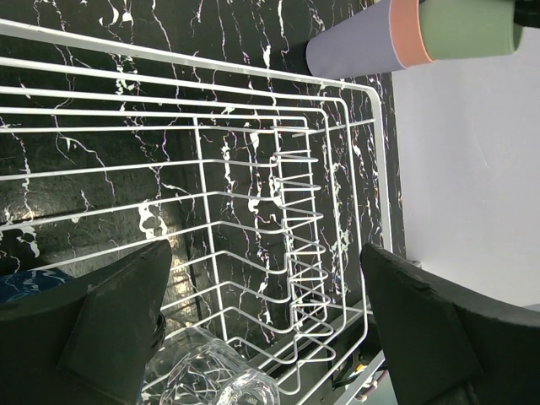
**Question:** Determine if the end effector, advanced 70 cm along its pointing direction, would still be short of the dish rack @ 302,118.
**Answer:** no

